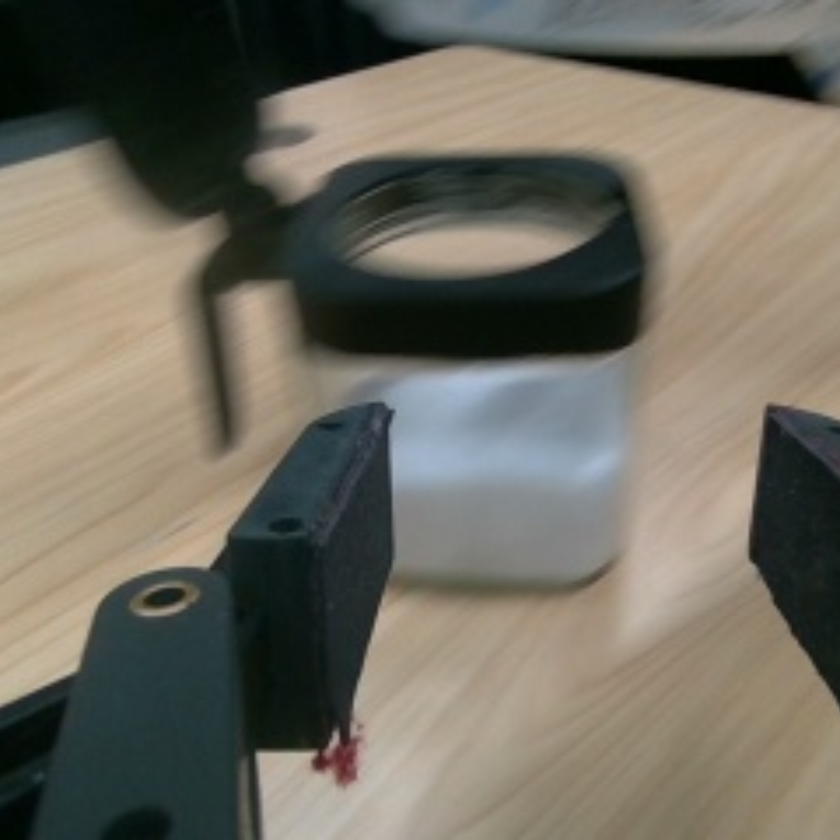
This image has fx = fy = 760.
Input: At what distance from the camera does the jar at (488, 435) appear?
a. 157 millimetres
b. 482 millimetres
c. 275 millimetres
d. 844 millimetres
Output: a
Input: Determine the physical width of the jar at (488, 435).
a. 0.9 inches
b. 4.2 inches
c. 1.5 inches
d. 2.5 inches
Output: d
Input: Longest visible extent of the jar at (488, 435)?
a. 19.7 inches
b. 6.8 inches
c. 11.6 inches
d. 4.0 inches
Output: d
